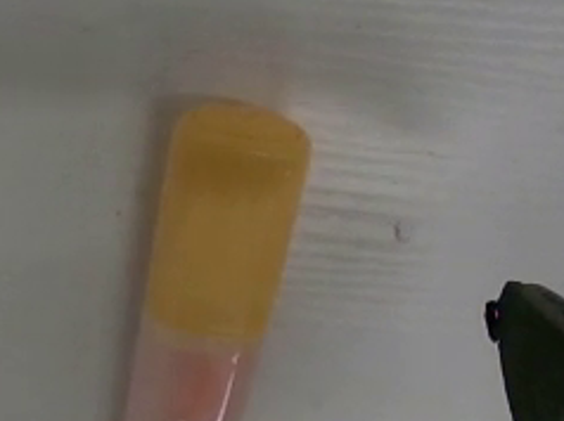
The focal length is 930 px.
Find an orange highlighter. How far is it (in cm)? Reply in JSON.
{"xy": [235, 169], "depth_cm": 15.1}
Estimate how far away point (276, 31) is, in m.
0.158
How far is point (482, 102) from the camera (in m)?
0.167
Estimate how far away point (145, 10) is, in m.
0.154
